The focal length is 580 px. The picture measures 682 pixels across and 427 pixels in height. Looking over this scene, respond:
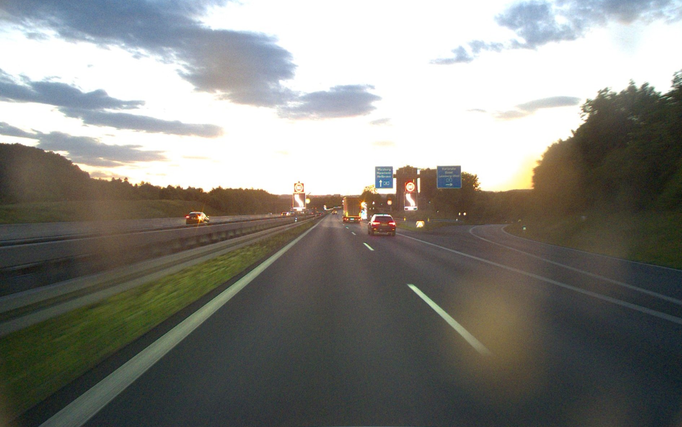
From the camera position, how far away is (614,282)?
13.7 metres

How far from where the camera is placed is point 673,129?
38.1 metres

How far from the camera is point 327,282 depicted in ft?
42.0

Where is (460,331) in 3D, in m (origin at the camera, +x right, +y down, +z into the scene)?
(1.57, 1.47, 7.64)

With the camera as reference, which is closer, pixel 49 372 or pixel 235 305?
pixel 49 372

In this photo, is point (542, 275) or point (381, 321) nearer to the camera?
point (381, 321)

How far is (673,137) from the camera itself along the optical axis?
1523 inches

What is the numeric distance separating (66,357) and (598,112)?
54771mm

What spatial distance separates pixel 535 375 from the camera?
224 inches

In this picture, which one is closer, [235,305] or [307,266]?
[235,305]

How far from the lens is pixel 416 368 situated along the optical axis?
5.76 m

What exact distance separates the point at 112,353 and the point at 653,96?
53447 millimetres

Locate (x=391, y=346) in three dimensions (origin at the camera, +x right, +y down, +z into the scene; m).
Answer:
(0.58, 1.47, 6.75)

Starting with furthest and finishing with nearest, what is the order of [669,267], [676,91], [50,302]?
[676,91], [669,267], [50,302]

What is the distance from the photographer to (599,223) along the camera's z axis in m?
40.9

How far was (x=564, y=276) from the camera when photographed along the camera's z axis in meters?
14.9

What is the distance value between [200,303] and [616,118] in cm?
5150

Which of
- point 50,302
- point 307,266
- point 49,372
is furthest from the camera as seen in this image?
point 307,266

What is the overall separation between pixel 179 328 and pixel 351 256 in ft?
42.8

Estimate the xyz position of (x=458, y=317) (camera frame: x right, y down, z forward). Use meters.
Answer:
(1.73, 1.45, 8.54)

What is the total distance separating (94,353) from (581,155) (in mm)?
54291

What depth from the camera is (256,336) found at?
23.4 feet

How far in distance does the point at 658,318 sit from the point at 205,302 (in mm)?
7189
